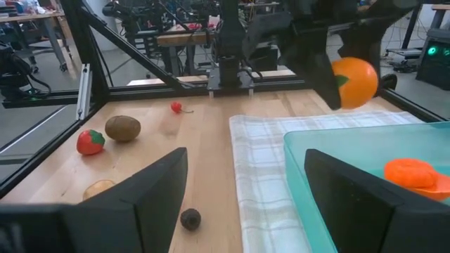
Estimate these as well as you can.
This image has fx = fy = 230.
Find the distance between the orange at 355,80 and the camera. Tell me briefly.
The orange at 355,80 has a depth from the camera of 21.4 cm.

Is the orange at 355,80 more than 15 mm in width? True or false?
true

